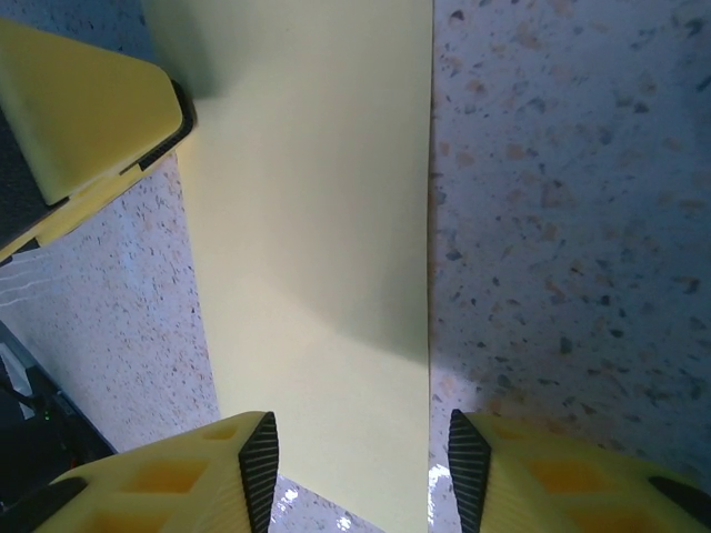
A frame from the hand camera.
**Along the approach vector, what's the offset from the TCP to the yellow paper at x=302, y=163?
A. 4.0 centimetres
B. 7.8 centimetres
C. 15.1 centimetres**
A.

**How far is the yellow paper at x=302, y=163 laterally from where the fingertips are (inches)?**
Left by 0.6 inches.

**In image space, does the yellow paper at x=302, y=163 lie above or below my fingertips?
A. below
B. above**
B.

